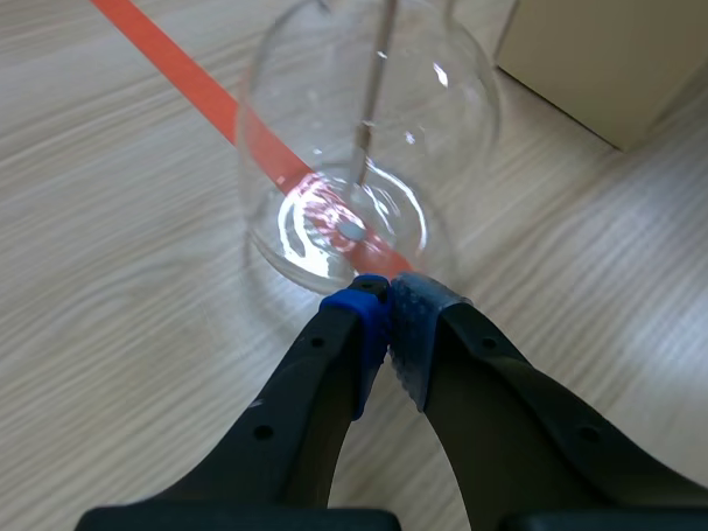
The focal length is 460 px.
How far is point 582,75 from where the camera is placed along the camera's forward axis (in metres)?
0.252

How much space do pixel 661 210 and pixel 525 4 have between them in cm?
13.4

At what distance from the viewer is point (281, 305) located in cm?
18.4

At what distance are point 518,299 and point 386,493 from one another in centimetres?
9.8

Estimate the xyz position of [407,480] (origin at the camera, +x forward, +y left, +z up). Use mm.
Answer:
(153, -18, -73)

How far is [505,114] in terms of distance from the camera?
0.864 ft

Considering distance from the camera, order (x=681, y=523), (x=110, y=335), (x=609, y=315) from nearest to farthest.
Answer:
(x=681, y=523) → (x=110, y=335) → (x=609, y=315)

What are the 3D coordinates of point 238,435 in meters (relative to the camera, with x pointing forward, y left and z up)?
(0.067, 0.017, -0.025)

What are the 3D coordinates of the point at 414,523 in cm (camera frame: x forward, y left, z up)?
(14.7, -2.0, -8.4)

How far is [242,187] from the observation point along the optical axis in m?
0.214

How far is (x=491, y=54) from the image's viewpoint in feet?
0.967

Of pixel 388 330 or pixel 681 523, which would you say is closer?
pixel 681 523

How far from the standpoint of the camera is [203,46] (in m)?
0.269

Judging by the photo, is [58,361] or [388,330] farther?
[58,361]

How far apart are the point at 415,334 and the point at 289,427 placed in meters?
0.052

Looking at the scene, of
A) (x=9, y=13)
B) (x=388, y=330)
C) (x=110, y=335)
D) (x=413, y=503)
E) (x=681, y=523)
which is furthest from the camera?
(x=9, y=13)

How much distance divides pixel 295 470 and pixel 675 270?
8.83 inches

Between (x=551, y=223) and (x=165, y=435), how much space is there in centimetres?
19.2

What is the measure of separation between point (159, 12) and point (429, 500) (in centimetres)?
30.7

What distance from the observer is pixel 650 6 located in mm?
213

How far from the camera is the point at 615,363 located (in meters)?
0.186

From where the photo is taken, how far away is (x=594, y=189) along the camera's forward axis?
0.786 ft

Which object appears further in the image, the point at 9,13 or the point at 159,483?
the point at 9,13
